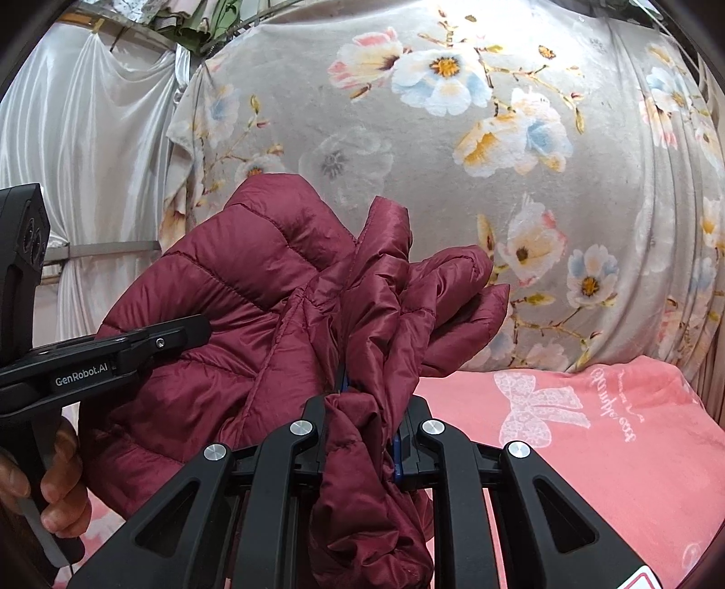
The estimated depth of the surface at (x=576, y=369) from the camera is 56.4 centimetres.
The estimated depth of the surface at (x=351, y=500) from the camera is 6.2 centimetres.
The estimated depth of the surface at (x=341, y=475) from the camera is 6.6 centimetres.
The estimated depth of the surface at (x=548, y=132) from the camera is 43.4 centimetres.
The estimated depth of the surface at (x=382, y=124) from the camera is 50.2 centimetres.
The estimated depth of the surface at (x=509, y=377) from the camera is 61.9 centimetres.
